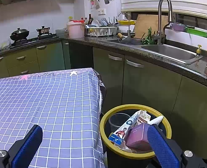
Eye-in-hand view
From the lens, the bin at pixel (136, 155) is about 0.285 m away.
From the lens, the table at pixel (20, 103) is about 0.412 m away.
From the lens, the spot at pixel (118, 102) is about 1.041 m away.
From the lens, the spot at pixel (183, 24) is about 0.924 m away.
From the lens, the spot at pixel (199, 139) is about 0.482 m away.
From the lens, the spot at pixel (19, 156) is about 0.062 m away.
